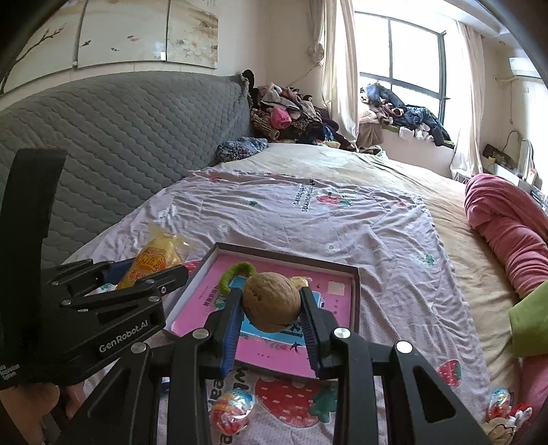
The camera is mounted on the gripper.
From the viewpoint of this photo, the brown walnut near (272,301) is 0.102 metres away.
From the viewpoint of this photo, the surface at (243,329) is 0.318 metres away.
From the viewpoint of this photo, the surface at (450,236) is 0.513 metres away.
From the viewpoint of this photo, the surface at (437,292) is 0.345 metres away.
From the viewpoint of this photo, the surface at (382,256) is 0.429 metres away.
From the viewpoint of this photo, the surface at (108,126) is 0.510 metres away.
